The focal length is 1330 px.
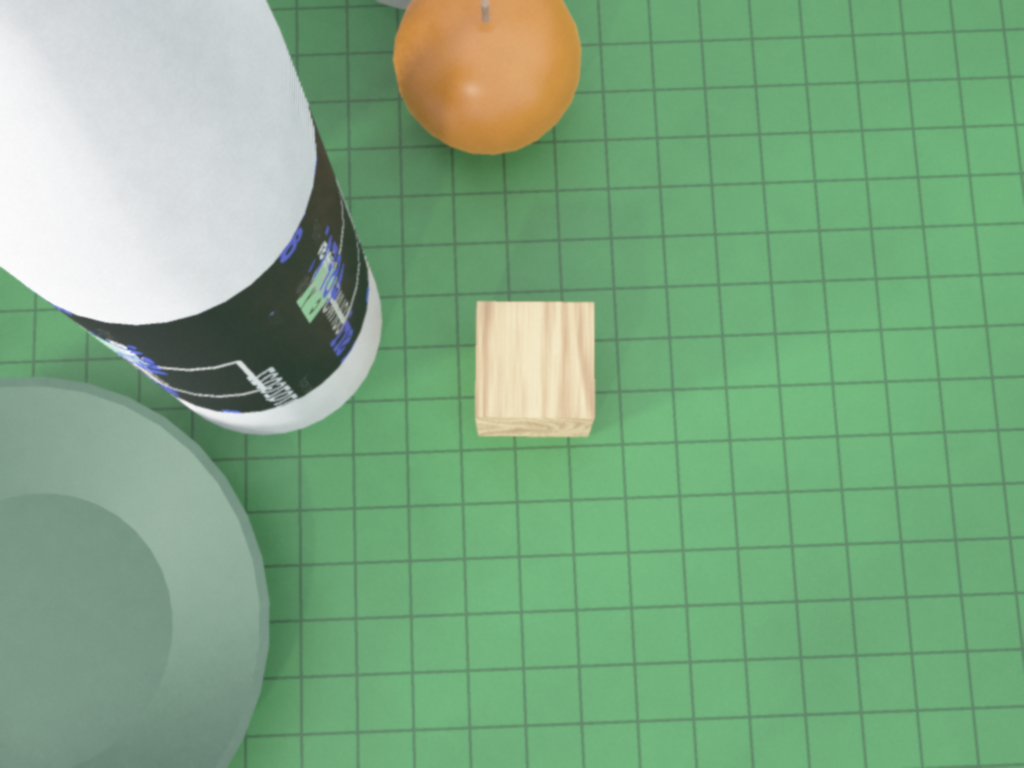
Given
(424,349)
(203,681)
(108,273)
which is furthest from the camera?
(424,349)

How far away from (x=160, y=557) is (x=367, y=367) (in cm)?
8.9

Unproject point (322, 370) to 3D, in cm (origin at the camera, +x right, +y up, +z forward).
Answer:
(-5.5, 0.4, 38.8)

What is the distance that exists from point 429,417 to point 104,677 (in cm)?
13.0

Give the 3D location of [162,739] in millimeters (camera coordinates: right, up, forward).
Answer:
(-107, -109, 408)

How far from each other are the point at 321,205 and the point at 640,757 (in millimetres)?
209

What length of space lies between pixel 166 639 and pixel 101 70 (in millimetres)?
244

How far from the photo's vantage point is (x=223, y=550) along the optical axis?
0.411 m

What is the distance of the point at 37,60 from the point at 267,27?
0.058m

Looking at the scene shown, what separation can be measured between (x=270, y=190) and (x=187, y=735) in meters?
0.207

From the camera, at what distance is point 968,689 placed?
420 mm

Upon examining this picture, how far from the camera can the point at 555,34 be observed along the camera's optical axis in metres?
0.412

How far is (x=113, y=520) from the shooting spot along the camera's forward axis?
1.401 feet

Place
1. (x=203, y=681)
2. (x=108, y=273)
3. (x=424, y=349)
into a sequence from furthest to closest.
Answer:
1. (x=424, y=349)
2. (x=203, y=681)
3. (x=108, y=273)

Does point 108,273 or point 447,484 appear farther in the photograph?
point 447,484

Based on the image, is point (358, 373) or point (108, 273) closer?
point (108, 273)

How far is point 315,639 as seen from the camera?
1.389ft

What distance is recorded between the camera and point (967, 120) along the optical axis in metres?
0.457

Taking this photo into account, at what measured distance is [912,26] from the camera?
18.28 inches

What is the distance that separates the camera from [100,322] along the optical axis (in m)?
0.291

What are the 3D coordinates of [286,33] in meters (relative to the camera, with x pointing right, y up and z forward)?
(-0.078, 0.122, 0.464)

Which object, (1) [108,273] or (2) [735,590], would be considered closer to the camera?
(1) [108,273]

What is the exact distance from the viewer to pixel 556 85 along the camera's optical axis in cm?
41.6
